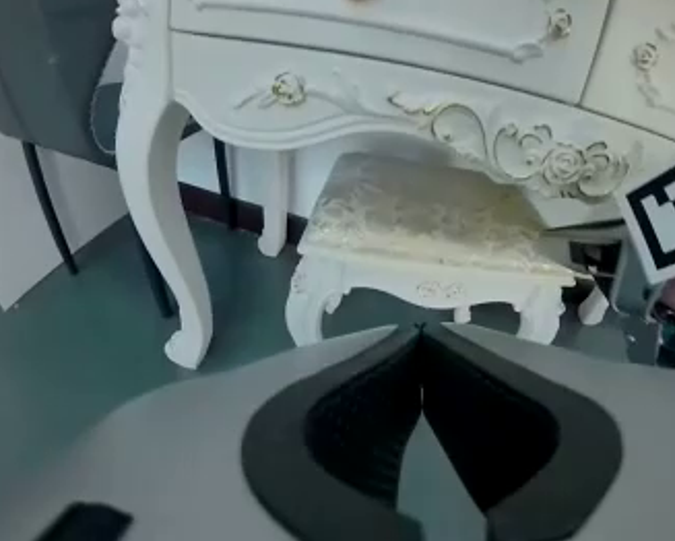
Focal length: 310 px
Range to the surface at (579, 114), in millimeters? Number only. 186
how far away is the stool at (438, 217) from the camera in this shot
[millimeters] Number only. 367
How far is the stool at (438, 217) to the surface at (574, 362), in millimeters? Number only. 313
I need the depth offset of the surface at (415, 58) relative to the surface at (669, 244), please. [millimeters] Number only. 85
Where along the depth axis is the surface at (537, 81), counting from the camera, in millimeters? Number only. 183
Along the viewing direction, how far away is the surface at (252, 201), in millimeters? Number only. 884
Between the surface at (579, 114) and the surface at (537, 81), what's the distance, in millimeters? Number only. 49
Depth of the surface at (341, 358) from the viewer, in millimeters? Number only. 95
